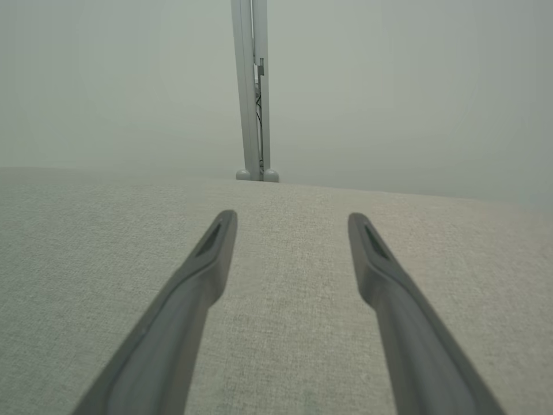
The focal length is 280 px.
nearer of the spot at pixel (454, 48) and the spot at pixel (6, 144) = spot at pixel (454, 48)
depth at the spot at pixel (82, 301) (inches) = 9.0
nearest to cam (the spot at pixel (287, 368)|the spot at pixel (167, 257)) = spot at pixel (287, 368)
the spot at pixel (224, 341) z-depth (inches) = 7.7
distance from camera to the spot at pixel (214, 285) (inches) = 3.4
